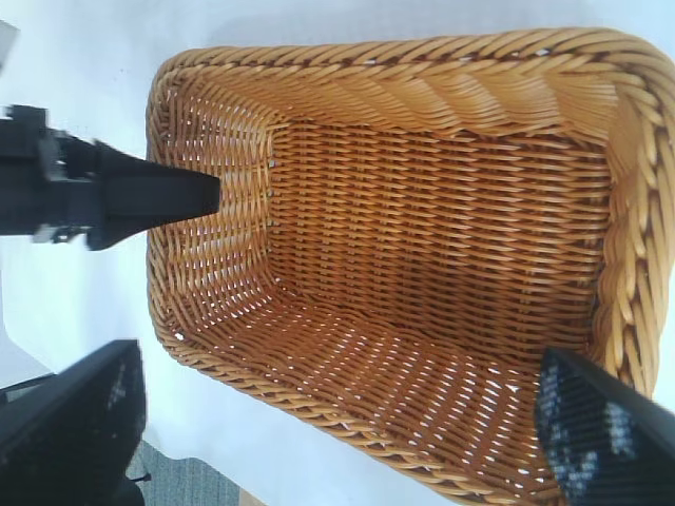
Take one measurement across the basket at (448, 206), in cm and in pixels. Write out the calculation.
True size ≈ 18.8 cm
Opposite edges: (410, 41), (410, 475)
Apparent size = 475 - 41 = 434 px
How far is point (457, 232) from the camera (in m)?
0.299
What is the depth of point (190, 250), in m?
0.354
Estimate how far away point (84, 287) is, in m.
0.612
